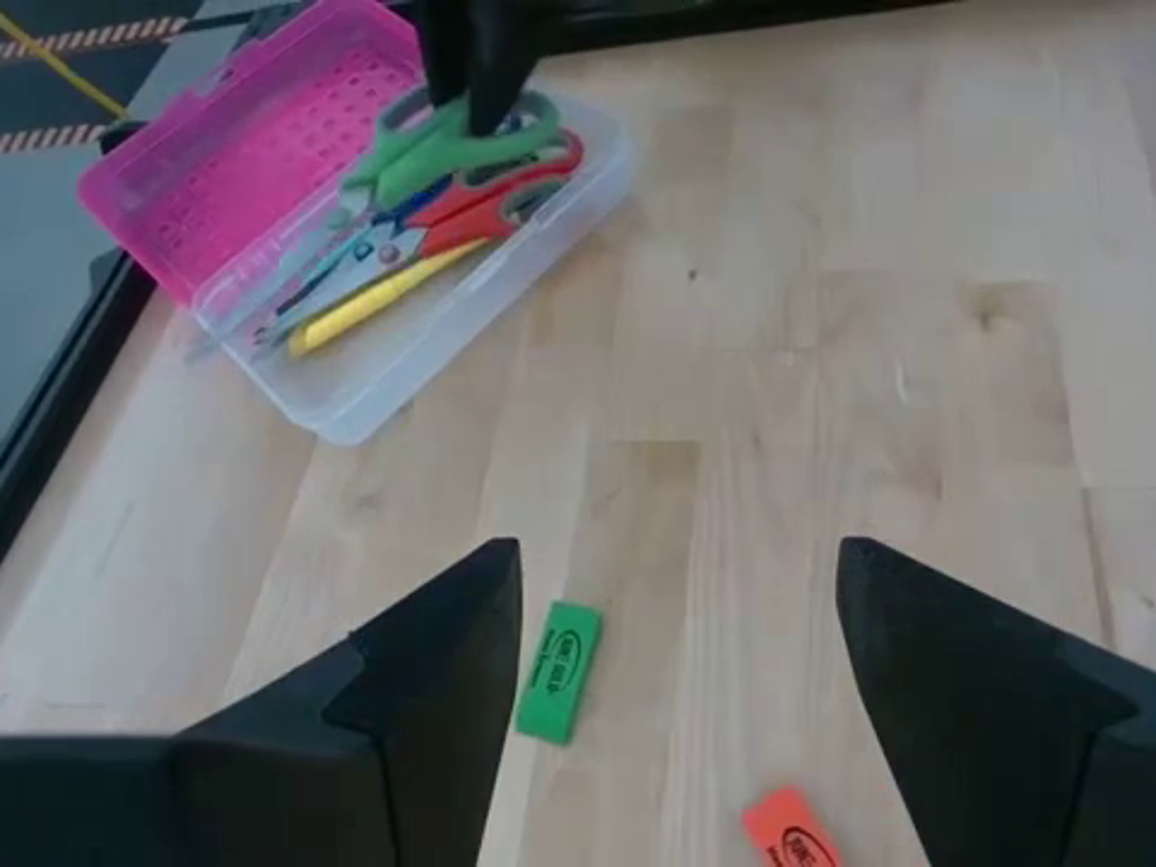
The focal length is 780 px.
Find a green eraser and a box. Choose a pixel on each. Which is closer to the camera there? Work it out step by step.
Green eraser: pixel (557, 670), depth ≈ 28.5 cm
Box: pixel (557, 217), depth ≈ 37.4 cm
Compare the depths: 28.5 < 37.4
Closer to the camera: green eraser
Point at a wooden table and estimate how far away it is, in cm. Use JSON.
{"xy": [969, 362], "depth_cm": 31.5}
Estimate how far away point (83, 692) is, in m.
0.338
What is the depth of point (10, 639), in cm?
36.2
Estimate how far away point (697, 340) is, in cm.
35.3
